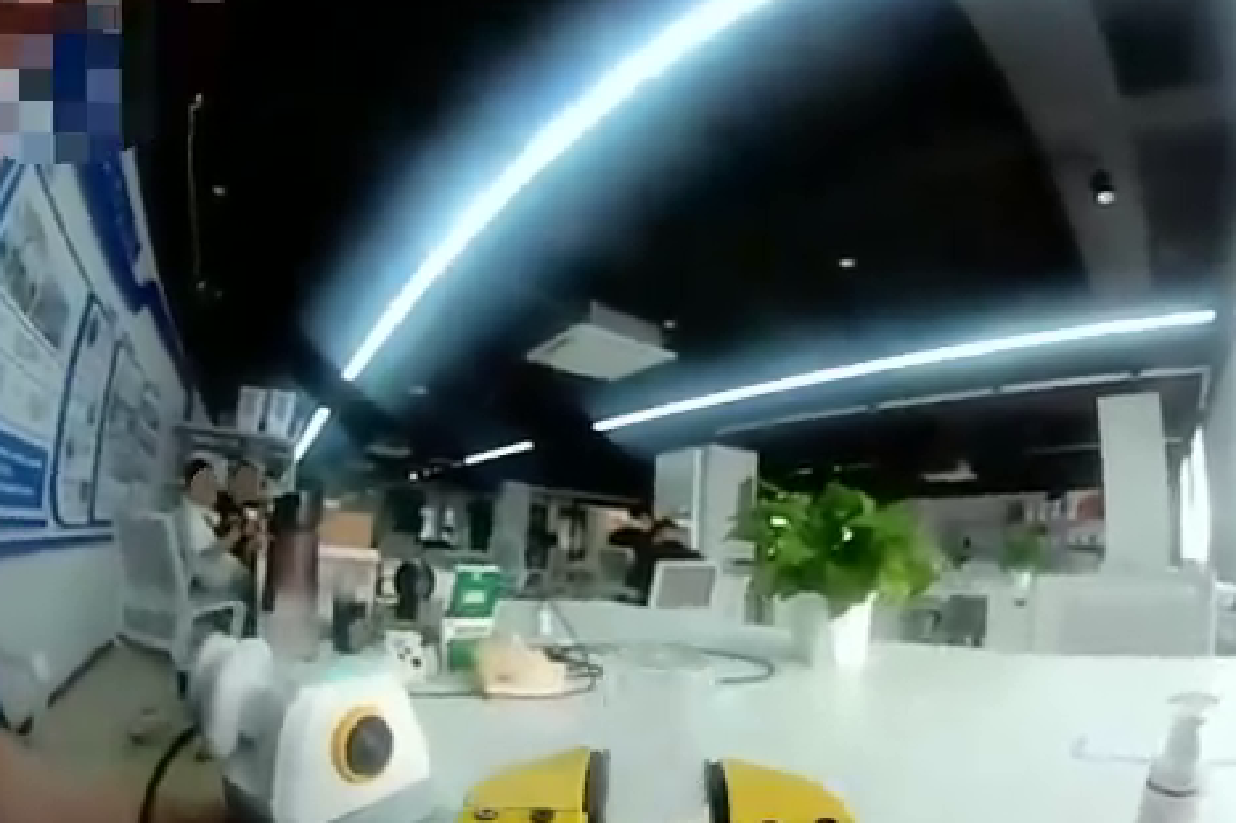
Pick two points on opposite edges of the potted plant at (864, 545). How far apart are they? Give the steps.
Actual size: about 27.4 cm
Edges: (773, 597), (914, 518)
Size in pixels = sqrt((914 - 773)^2 + (597 - 518)^2) = 162 px
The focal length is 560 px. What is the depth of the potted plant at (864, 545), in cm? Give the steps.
Depth = focal length * actual size / size in pixels = 560 * 27.4 / 162 = 94.7 cm
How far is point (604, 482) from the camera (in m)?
5.986
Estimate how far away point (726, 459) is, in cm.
590.8
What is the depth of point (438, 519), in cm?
564.4
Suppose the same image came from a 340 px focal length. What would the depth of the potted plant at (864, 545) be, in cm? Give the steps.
Depth = focal length * actual size / size in pixels = 340 * 27.4 / 162 = 57.5 cm
